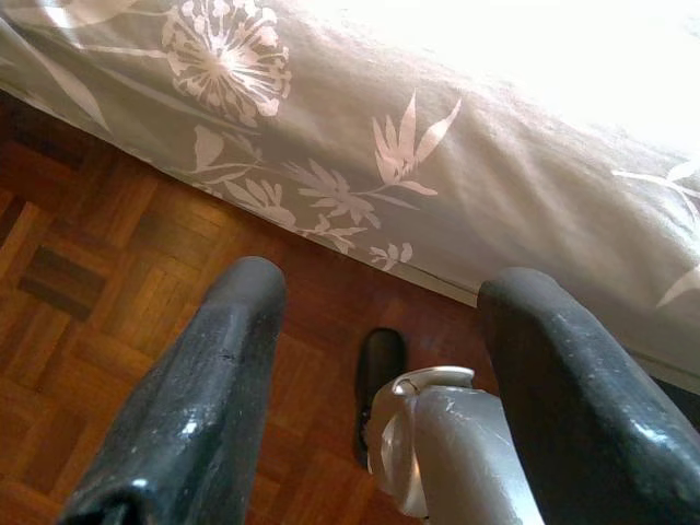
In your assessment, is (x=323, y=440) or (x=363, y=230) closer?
(x=363, y=230)

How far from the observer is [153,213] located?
0.710 meters

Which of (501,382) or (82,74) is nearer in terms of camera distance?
(501,382)

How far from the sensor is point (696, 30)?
0.811 ft

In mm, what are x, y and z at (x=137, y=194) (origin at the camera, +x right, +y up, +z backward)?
(-341, 108, -714)

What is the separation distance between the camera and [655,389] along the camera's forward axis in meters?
0.060

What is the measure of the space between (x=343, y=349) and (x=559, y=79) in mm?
515

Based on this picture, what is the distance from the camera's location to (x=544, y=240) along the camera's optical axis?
0.898ft

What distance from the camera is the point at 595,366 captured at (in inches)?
2.48

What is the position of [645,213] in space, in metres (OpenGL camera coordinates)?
(0.170, 0.027, -0.249)

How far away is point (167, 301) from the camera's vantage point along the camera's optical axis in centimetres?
69.8

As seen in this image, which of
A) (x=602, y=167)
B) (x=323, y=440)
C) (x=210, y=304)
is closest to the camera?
(x=210, y=304)

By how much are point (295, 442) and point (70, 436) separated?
1.160 ft

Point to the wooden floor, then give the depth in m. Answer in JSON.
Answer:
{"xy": [130, 286], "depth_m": 0.703}

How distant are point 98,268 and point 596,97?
71.7 centimetres

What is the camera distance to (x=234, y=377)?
6.2 cm

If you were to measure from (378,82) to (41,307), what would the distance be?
0.703 m

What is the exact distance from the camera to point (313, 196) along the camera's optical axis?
0.370 meters
